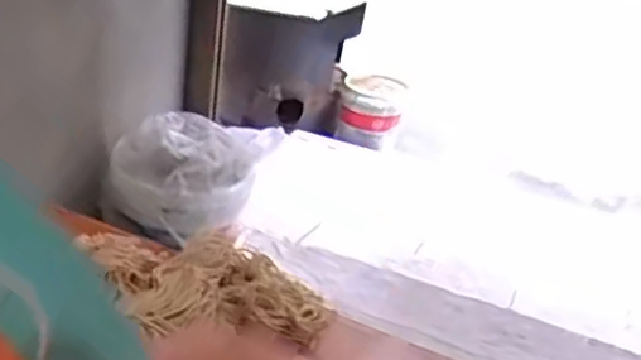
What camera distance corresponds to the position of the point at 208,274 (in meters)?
0.568

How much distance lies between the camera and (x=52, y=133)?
58.00 inches

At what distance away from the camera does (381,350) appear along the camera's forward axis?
23.53 inches

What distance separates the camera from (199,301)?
0.536 metres

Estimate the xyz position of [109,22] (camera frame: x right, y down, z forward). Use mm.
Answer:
(-399, -298, 1371)

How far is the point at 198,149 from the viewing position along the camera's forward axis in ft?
4.825

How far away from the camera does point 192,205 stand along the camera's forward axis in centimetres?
141.2

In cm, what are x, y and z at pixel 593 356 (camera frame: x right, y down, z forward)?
(57.0, 38.7, 174.5)

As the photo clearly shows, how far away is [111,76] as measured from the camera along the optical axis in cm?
142.0

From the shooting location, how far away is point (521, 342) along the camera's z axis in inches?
69.34

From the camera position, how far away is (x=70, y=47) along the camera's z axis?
1.337 m

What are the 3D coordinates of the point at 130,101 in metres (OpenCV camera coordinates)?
(-0.386, -0.160, 1.474)
